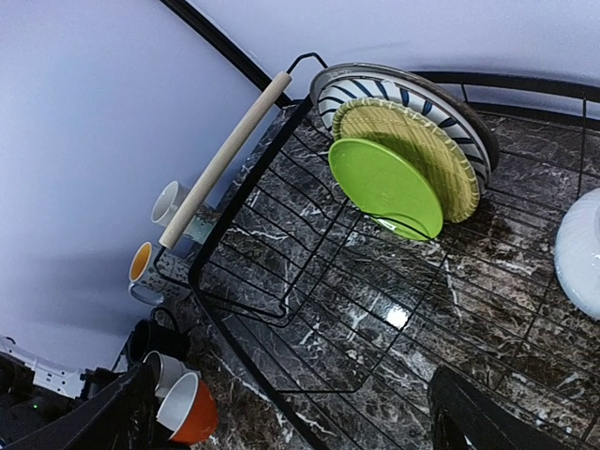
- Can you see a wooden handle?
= Yes.
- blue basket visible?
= No.
